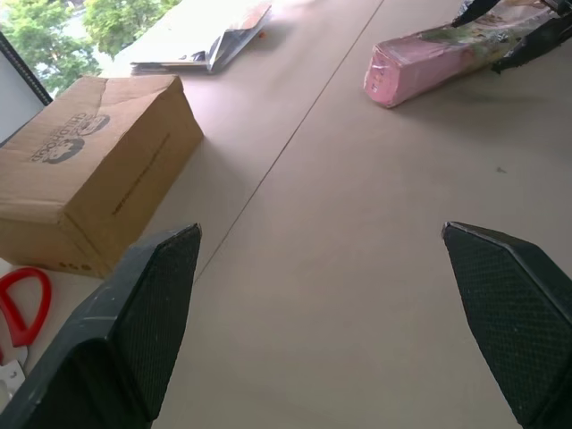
**Question:** camera to the cardboard box @ <85, 161> distance pls
**Answer:** The camera is 30.0 cm from the cardboard box @ <85, 161>.

**Question:** camera to pixel <293, 105> distance pls
**Answer:** The camera is 42.7 cm from pixel <293, 105>.

**Question:** camera to pixel <205, 277> distance pls
**Answer:** The camera is 29.3 cm from pixel <205, 277>.

**Question:** camera to pixel <515, 252> distance pls
**Answer:** The camera is 7.1 cm from pixel <515, 252>.

**Question:** camera to pixel <551, 400> distance pls
**Answer:** The camera is 6.1 cm from pixel <551, 400>.

**Question:** camera to pixel <267, 213> distance pls
**Answer:** The camera is 32.7 cm from pixel <267, 213>.

**Question:** Compute the depth of pixel <295, 45> in camera coordinates.
**Answer:** Close to 52.3 cm.

**Question:** Check whether the distance from the camera to pixel <17, 197> is below 12 cm. Reply YES or NO.
**Answer:** NO

